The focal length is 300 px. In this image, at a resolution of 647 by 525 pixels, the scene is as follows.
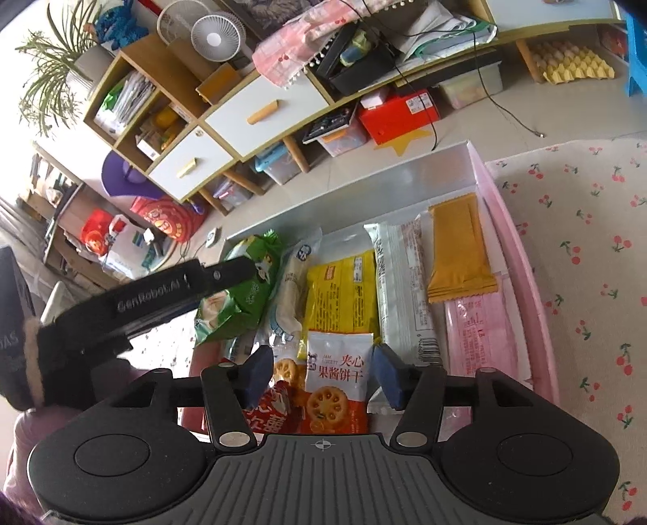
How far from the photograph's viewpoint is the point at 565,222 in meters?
0.157

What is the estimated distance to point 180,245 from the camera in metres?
1.427

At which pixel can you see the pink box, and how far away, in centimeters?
[521,258], 12.8 centimeters

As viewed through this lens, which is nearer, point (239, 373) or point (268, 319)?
point (239, 373)

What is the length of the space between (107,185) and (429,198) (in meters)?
1.345

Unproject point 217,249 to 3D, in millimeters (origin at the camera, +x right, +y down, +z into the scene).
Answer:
(-422, -115, 1137)

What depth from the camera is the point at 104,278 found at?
1.935 metres

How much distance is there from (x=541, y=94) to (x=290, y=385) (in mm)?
978

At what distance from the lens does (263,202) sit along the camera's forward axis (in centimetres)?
111.4

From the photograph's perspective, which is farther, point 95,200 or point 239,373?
point 95,200

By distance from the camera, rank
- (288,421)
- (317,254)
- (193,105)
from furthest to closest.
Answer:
(193,105), (317,254), (288,421)

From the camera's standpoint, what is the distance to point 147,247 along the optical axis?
1541 mm

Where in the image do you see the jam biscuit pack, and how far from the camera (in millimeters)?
[337,383], 175 millimeters

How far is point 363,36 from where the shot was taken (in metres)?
0.571

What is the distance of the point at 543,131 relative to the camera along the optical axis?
1.772ft

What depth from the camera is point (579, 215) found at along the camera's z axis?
0.152m

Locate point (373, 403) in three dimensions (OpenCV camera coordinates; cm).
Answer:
(2.7, 6.8, 15.4)

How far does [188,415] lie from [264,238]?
0.167 meters

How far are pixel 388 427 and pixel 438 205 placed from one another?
163 millimetres
